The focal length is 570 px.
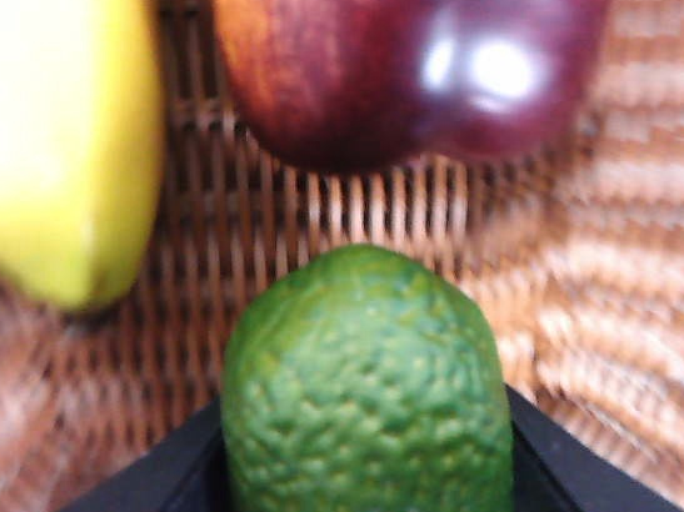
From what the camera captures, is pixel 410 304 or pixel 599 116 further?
pixel 599 116

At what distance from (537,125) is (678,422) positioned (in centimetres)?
8.2

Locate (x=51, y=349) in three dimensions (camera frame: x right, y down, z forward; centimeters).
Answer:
(-7.5, 2.4, 15.2)

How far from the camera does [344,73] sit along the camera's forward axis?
8.2 cm

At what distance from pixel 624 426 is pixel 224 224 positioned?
11.2 centimetres

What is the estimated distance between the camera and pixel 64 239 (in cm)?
10.6

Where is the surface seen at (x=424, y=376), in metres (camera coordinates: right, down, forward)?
(0.011, 0.016, 0.076)

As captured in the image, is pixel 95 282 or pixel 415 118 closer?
pixel 415 118

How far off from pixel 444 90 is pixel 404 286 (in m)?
0.030

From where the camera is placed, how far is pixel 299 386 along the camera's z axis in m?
0.077

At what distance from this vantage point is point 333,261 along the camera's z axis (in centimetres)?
9.2

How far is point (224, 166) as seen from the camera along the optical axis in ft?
0.461

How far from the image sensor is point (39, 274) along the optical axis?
107 mm

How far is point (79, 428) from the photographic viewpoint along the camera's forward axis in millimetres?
159

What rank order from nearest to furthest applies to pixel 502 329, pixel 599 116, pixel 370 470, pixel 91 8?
pixel 370 470
pixel 91 8
pixel 599 116
pixel 502 329

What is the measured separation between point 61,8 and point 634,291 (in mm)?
127

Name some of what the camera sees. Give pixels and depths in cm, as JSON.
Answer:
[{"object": "dark purple fruit", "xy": [497, 65], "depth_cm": 8.5}, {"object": "avocado", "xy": [367, 413], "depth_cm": 7.4}, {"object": "banana", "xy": [48, 114], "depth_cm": 9.8}, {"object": "wicker basket", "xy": [660, 326], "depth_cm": 12.5}]

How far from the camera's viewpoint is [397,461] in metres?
0.073
